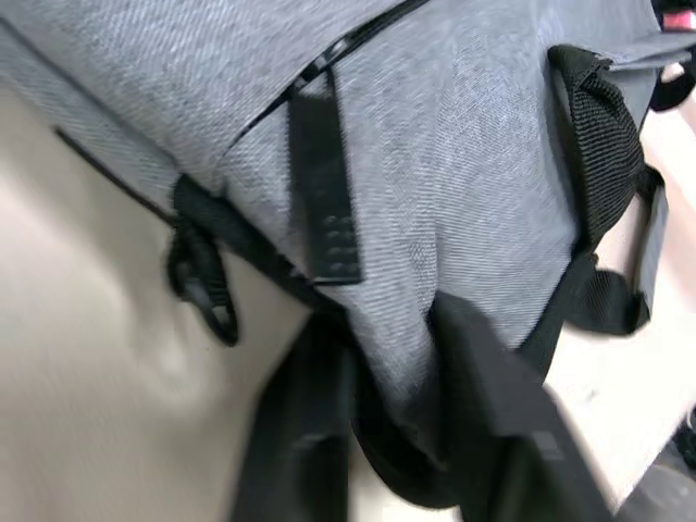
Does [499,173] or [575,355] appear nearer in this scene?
[499,173]

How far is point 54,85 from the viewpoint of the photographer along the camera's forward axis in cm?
6.6

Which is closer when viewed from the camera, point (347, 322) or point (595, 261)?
point (347, 322)

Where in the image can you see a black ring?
[207,299]

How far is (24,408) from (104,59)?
64mm

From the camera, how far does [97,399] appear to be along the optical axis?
0.08 metres

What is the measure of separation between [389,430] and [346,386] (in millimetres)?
26

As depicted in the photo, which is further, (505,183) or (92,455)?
(505,183)

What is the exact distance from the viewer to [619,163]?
13.1 cm

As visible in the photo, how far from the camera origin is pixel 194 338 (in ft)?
0.31

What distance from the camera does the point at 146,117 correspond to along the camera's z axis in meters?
0.06

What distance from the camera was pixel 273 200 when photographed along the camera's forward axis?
6.5 cm

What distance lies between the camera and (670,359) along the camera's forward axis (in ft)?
0.59

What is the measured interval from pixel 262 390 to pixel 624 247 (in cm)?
18.8

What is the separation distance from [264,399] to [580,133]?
0.379 ft

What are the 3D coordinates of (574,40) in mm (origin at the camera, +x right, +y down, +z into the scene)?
(75, -74, 141)

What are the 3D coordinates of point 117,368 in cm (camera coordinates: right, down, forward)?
(-4.8, 2.2, 8.7)

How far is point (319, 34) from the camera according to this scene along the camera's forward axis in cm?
7.3
